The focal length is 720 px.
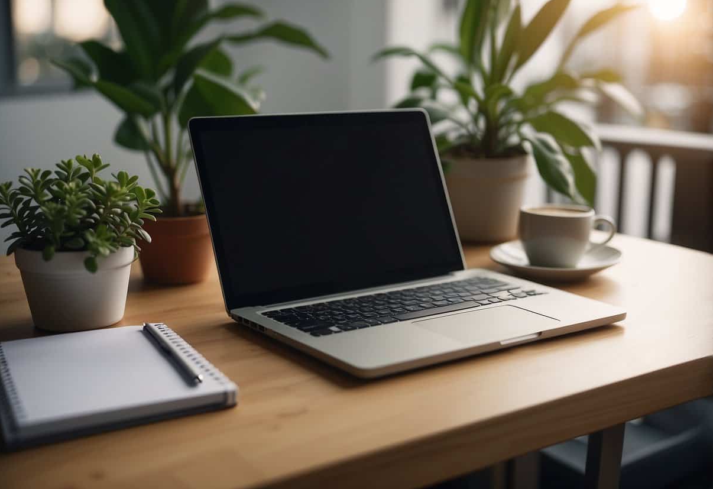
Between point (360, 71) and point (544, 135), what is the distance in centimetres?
165

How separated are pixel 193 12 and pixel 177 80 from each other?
5.1 inches

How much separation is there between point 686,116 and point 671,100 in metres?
0.24

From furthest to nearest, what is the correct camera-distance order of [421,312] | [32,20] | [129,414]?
[32,20], [421,312], [129,414]

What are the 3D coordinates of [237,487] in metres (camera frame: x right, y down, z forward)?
(-0.08, 0.16, 0.49)

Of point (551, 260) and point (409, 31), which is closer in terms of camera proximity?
point (551, 260)

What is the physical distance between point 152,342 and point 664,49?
627cm

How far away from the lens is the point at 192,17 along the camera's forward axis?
3.55 ft

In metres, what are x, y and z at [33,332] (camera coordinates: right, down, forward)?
(-0.36, 0.10, 0.79)

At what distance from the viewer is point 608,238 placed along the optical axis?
1099 mm

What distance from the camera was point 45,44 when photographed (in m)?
2.20

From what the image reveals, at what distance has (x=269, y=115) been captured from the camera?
92 cm

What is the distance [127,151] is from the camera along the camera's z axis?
7.71 feet

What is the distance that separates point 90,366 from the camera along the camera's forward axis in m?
0.66

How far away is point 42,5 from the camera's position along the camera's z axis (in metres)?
2.17

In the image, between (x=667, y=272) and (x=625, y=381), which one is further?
(x=667, y=272)

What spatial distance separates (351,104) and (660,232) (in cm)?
276

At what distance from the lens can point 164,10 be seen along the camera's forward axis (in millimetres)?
1067

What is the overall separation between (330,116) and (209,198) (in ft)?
0.70

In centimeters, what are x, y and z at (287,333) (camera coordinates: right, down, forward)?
(-7, 9, 74)

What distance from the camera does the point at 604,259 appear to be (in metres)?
1.09

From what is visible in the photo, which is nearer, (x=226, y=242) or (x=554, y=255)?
(x=226, y=242)

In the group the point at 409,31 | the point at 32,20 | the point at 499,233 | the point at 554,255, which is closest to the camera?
the point at 554,255
